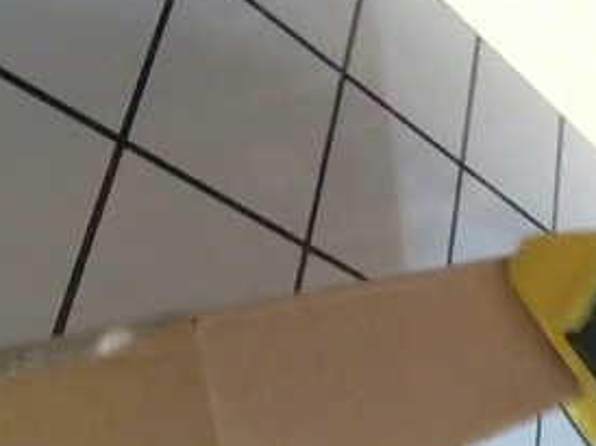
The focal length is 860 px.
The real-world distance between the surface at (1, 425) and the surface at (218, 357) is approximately 4.1 cm.
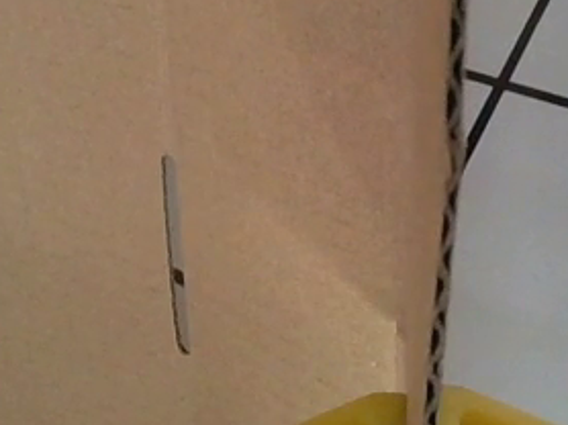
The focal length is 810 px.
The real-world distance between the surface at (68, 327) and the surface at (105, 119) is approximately 5.1 cm.
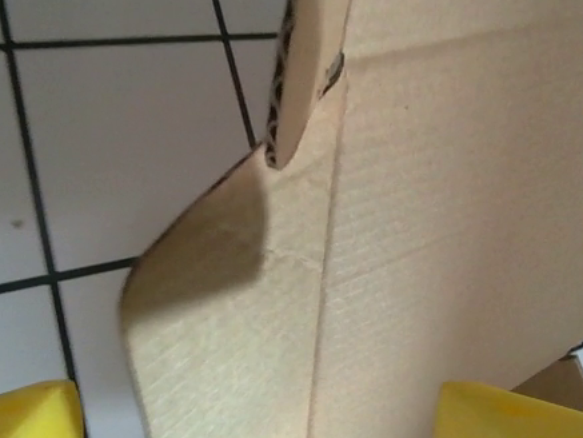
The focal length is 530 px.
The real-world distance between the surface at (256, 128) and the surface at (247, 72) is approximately 3.0 cm.
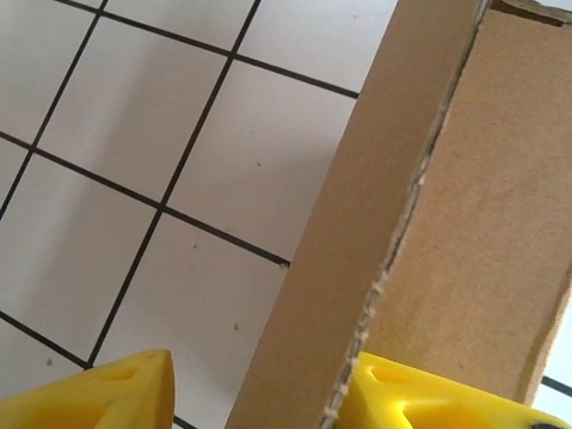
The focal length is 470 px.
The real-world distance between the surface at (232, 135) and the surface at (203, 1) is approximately 9.1 cm.
